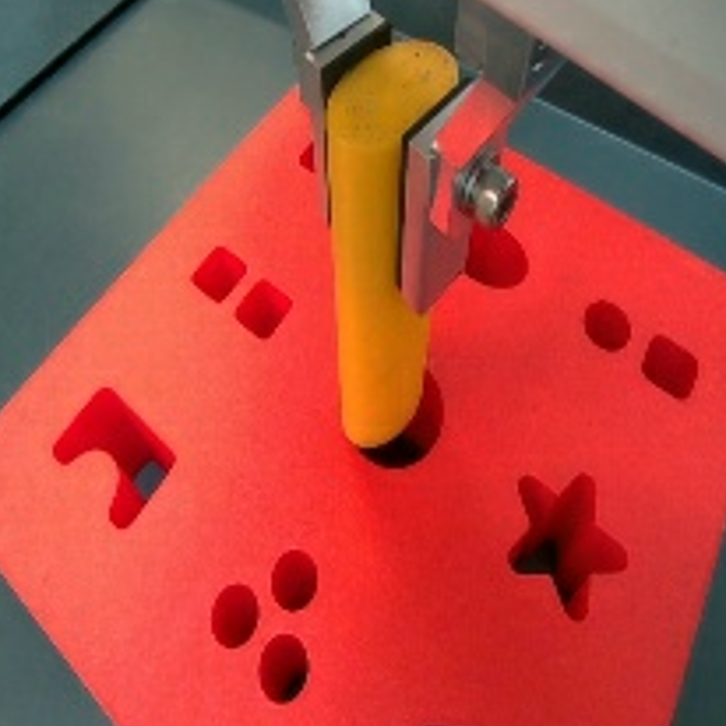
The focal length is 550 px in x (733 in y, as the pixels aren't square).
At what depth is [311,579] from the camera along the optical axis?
0.621 feet

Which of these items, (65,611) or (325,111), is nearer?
(325,111)

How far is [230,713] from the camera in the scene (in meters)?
0.16

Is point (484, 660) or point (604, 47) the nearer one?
point (604, 47)

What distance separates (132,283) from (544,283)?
17.1 centimetres

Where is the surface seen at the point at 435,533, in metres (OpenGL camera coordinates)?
(0.024, -0.042, -0.182)

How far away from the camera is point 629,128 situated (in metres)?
0.32

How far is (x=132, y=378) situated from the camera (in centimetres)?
21.0

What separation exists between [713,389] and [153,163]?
303 millimetres

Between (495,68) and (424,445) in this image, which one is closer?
(495,68)

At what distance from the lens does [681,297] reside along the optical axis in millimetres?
218

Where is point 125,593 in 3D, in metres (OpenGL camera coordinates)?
(-0.076, -0.056, -0.177)

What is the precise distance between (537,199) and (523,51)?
0.511 feet

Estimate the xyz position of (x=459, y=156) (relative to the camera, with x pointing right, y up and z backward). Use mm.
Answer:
(19, 30, -105)

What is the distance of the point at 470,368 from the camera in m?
0.21

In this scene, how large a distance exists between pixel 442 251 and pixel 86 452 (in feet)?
0.51

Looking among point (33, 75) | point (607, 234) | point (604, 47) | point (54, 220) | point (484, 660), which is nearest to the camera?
point (604, 47)

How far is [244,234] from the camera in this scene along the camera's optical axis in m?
0.24

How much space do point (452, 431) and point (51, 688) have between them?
0.17m

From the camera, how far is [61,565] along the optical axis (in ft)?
0.60

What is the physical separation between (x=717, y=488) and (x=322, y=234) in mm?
164

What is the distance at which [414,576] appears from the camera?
177 mm

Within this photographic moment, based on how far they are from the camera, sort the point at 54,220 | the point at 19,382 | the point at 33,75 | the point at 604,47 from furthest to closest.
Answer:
the point at 33,75 > the point at 54,220 > the point at 19,382 > the point at 604,47
